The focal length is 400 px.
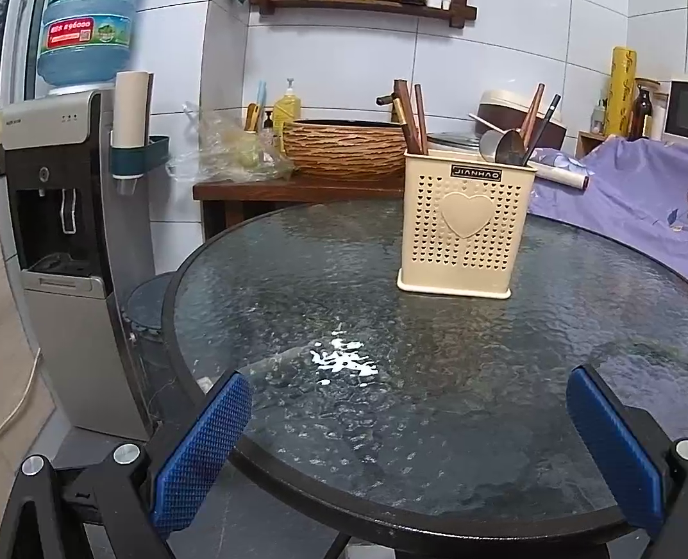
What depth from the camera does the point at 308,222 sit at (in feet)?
2.234

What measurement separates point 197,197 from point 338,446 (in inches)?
33.05

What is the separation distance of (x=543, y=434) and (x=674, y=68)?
4.650 feet

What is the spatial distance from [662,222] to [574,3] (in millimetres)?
980

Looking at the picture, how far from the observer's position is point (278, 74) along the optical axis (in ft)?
3.988

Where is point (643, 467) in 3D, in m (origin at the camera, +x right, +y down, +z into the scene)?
(0.059, 0.040, 0.056)

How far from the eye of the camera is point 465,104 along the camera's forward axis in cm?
124.8

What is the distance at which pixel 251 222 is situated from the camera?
2.205 ft

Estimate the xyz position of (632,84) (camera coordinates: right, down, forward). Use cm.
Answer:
(100.3, -70.0, 99.2)

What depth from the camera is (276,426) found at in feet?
0.851

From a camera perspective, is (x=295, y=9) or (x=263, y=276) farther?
(x=295, y=9)

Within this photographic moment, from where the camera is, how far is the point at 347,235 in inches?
24.33

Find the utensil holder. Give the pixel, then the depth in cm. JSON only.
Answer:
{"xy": [466, 229], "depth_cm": 40.0}

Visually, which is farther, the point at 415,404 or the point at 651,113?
the point at 651,113

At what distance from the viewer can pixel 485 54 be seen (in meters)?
1.165

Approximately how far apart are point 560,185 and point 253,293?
82.4 centimetres

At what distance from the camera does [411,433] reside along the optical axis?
0.254 meters

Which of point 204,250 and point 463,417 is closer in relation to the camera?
point 463,417
